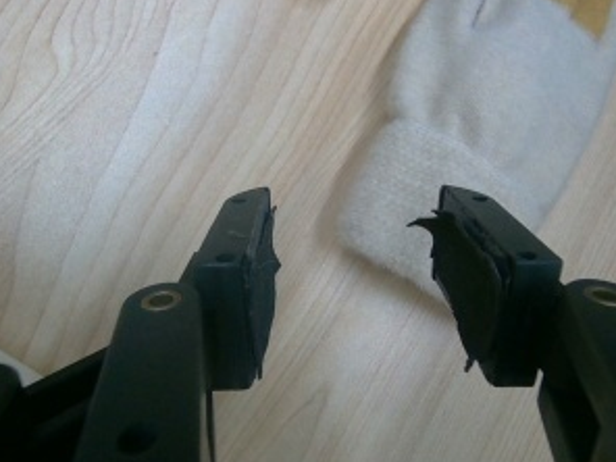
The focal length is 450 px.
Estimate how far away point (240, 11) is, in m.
0.187
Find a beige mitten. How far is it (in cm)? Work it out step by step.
Pixel: (510, 57)
Opposite edges: (392, 83), (576, 155)
Size in the image = sqrt((576 - 392)**2 + (155 - 83)**2) = 198 px
Real size ~ 8.3 cm
Depth = focal length * real size / size in the image = 450 * 8.3 / 198 = 18.9 cm
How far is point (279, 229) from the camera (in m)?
0.176
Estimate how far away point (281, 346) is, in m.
0.169
